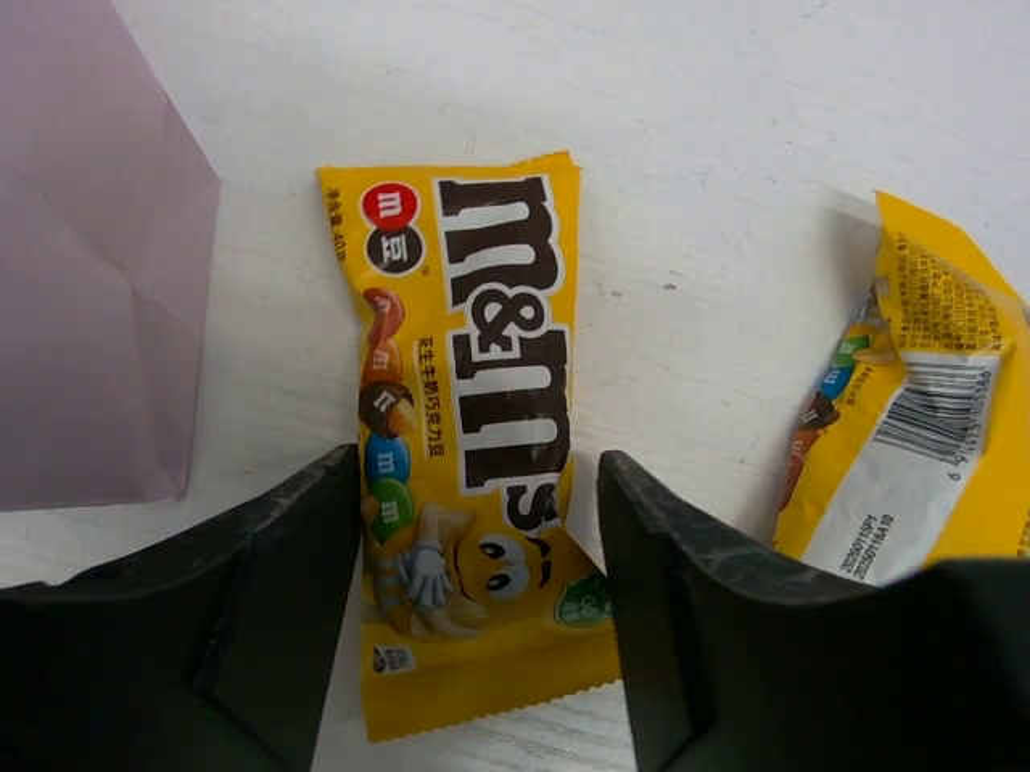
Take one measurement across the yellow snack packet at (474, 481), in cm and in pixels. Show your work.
True size: about 12.2 cm
Endpoints: (448, 167), (493, 711)
Apparent size = sqrt((493 - 448)^2 + (711 - 167)^2) = 546 px
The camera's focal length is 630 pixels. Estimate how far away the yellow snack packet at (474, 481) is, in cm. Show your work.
Distance from the camera = focal length * true size / apparent size = 630 * 12.2 / 546 = 14.1 cm
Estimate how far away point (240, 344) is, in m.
0.149
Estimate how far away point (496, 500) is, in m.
0.129
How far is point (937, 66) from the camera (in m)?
0.189
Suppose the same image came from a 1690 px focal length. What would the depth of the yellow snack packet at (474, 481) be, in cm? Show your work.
Distance from the camera = focal length * true size / apparent size = 1690 * 12.2 / 546 = 37.8 cm
